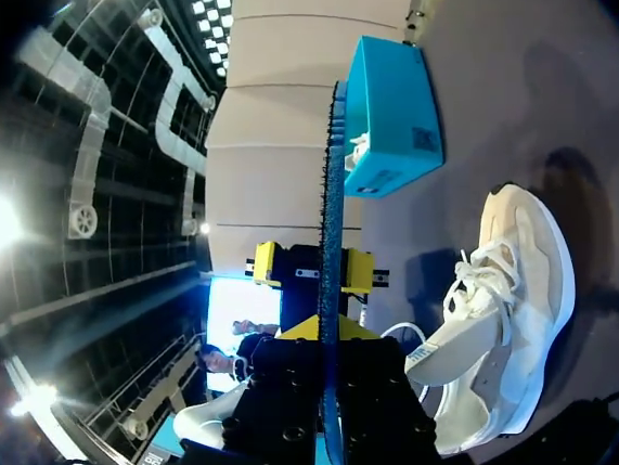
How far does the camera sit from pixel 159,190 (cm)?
That's 401.2cm.
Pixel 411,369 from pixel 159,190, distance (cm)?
I get 515.4cm.
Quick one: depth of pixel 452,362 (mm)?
The camera is 115mm from pixel 452,362.
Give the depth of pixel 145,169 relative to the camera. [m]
Roughly 3.534m from the viewpoint.
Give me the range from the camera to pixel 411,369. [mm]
130mm or so.
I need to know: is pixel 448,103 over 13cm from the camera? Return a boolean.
true
